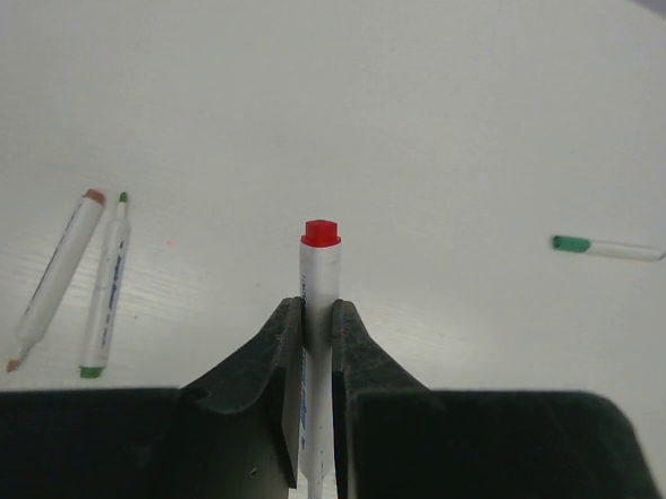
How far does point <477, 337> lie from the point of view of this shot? 338mm
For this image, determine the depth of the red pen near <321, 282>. 137mm
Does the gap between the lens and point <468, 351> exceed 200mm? yes
